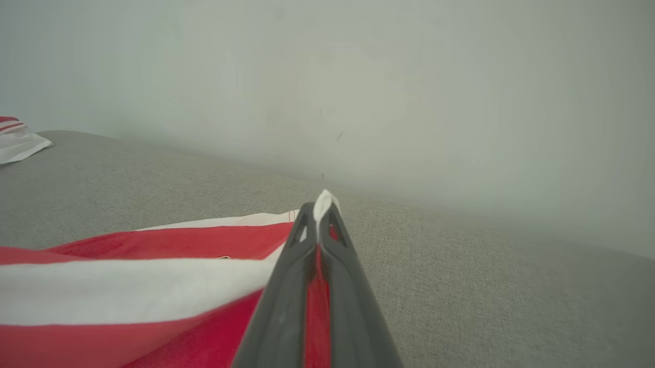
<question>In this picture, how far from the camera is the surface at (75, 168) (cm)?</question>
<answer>Approx. 32.6 cm.</answer>
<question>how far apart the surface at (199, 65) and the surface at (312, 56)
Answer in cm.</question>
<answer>Approx. 20.3 cm.</answer>
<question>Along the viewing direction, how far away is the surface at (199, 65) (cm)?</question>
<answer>Approx. 40.3 cm.</answer>
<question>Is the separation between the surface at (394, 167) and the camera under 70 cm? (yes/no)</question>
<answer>Yes.</answer>
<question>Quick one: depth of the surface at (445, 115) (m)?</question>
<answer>Approx. 0.336 m.</answer>
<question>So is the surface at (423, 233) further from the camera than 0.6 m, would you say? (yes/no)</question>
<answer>No.</answer>
